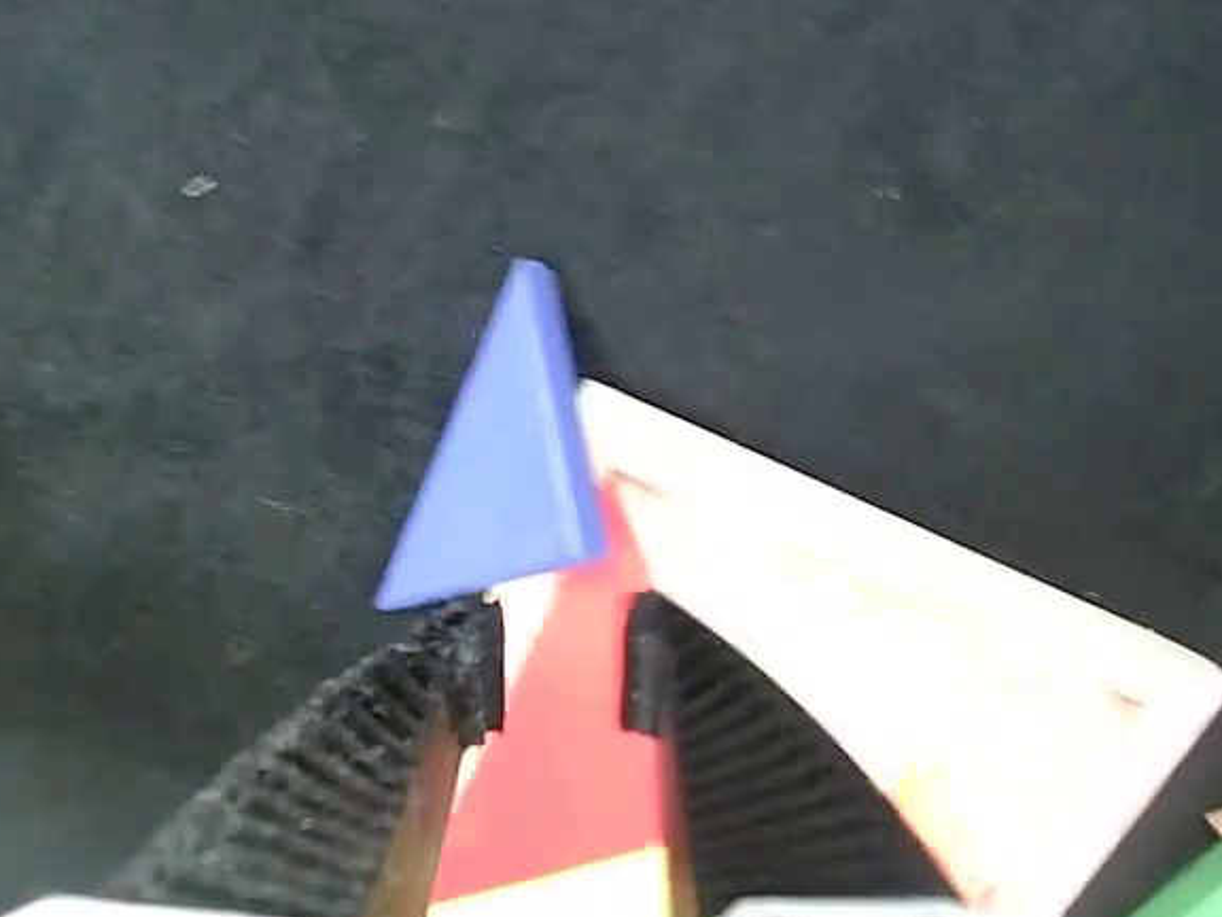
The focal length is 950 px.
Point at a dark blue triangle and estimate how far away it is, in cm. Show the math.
Position in the image: (503, 468)
Opposite edges: (444, 429), (595, 491)
Span in the image = √((595 − 444)² + (491 − 429)²) = 163 px
Actual span ≈ 2.8 cm
Depth = focal length × actual span ÷ span in the image = 950 × 2.8 ÷ 163 = 16.3 cm
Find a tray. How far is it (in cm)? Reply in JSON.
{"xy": [1089, 659], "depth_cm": 16.7}
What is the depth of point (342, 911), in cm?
8.0
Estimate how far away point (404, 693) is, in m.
0.109
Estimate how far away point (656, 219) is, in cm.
14.6
